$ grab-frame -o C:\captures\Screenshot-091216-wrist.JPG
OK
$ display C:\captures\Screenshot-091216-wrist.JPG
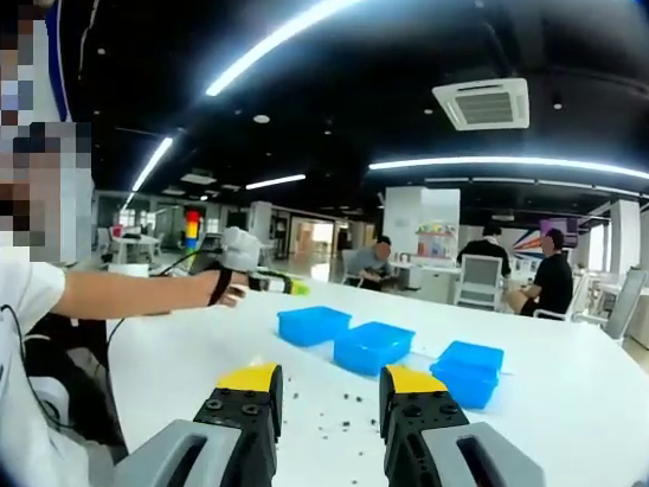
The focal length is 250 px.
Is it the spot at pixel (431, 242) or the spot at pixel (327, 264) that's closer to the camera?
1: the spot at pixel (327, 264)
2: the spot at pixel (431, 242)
2
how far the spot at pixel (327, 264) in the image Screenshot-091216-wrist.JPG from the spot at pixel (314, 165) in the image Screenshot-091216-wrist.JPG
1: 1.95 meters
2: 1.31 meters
1
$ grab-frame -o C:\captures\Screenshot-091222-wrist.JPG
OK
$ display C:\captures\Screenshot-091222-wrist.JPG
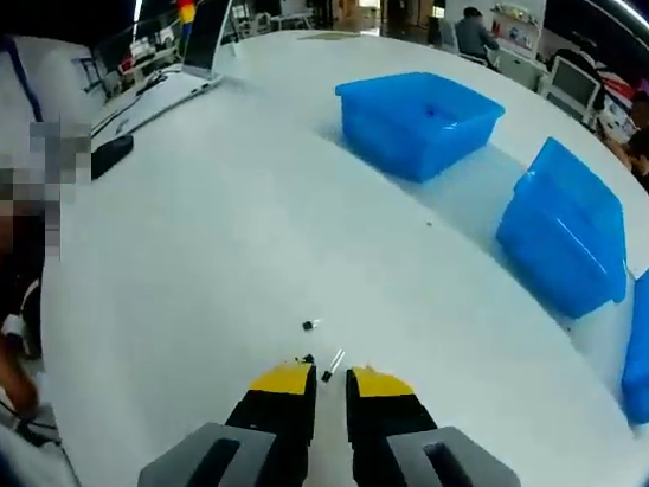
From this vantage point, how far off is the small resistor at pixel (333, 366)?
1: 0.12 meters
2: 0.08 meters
1
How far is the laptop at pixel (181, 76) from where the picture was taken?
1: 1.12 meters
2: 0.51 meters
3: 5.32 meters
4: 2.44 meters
2
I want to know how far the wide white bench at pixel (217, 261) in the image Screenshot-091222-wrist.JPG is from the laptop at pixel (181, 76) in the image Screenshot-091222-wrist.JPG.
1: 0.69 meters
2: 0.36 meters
1
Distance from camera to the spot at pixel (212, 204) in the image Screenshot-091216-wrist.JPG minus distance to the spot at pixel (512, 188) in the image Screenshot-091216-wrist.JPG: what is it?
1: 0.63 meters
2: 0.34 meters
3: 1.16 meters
3
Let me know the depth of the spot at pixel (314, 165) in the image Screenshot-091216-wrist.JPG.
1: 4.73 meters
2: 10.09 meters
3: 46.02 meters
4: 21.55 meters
1
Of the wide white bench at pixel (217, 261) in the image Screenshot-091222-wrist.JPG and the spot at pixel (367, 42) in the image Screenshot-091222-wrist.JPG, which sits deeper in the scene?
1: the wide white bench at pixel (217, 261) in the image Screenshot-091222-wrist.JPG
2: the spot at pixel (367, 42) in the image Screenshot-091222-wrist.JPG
2
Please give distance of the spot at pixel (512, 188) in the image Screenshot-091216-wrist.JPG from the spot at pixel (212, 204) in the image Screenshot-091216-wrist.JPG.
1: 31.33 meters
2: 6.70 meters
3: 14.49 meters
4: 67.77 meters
2
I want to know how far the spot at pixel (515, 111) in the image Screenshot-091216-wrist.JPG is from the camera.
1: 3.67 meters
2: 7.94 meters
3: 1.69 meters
3
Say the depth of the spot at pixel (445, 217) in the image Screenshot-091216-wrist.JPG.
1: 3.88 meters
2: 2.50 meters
1
